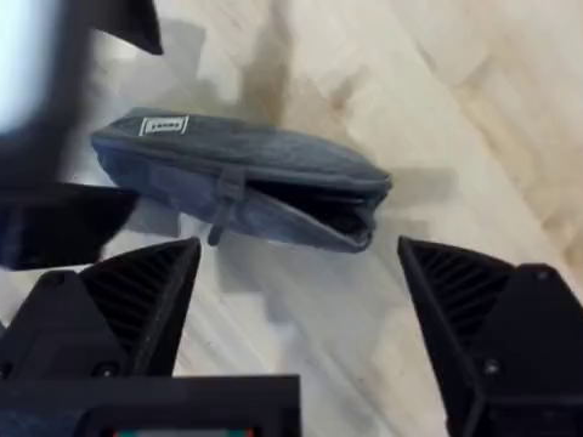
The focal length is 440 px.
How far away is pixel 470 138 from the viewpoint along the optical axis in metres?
0.391

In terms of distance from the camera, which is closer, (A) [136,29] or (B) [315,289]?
(A) [136,29]

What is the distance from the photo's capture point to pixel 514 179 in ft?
1.299

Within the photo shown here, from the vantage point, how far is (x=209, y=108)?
0.387m

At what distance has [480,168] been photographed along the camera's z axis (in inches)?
15.54

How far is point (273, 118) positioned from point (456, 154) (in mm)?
164

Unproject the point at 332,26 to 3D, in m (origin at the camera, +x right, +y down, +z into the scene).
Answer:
(0.035, -0.165, 0.377)

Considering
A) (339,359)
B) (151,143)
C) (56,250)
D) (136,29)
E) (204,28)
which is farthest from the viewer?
(339,359)

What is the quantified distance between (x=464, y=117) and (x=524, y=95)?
55mm

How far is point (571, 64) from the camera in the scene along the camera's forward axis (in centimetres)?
38.2

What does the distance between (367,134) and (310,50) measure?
8.7cm

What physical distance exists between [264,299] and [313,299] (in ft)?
0.151

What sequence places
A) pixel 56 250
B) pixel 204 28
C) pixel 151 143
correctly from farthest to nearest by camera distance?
pixel 204 28 → pixel 151 143 → pixel 56 250

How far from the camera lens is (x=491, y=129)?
390 mm

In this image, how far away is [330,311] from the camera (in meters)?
0.413

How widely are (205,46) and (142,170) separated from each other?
0.129 metres

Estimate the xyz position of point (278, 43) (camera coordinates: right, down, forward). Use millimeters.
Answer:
(-11, -151, 379)

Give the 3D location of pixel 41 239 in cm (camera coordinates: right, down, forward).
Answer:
(-12.5, 1.1, 22.3)

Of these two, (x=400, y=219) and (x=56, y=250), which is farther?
(x=400, y=219)

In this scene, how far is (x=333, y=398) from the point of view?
0.425 m

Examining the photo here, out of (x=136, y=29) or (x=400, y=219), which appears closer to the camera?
(x=136, y=29)

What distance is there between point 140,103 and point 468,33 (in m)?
0.289

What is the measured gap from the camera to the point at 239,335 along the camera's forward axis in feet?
1.364
